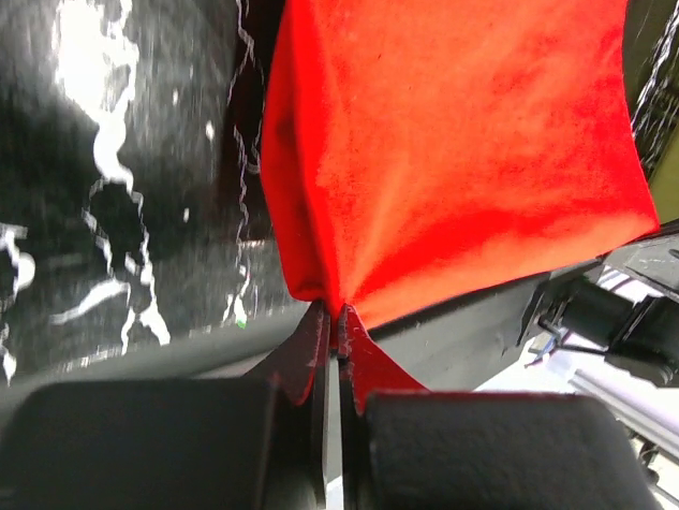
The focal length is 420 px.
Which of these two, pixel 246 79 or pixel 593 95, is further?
pixel 593 95

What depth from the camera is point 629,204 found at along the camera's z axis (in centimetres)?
23.2

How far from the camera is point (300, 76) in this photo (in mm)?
135

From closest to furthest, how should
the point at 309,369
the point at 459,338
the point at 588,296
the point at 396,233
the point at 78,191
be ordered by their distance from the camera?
the point at 309,369 → the point at 78,191 → the point at 396,233 → the point at 459,338 → the point at 588,296

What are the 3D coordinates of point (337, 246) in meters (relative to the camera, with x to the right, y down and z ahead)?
(-0.001, -0.003, 0.148)

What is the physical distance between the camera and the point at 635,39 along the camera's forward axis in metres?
0.329

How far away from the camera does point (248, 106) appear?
144 mm

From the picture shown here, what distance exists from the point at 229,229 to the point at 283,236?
1.11 inches

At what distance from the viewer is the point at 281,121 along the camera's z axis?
0.456 ft

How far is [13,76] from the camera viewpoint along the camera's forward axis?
0.332 ft

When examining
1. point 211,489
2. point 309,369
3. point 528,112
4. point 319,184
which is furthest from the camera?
point 528,112

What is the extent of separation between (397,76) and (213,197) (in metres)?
0.085

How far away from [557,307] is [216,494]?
1.633 feet

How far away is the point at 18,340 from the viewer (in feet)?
0.418

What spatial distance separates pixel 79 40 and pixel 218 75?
1.51 inches

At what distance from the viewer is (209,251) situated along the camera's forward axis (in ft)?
0.520

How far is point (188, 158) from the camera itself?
0.453 ft

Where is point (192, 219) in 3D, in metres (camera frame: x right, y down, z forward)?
(-0.052, -0.013, 0.148)

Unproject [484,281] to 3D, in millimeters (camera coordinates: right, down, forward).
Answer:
(68, 13, 195)

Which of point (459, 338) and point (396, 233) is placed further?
point (459, 338)

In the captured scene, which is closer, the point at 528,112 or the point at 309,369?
the point at 309,369

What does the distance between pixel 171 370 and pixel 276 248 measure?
0.066 m

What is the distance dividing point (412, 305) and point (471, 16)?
0.416 ft
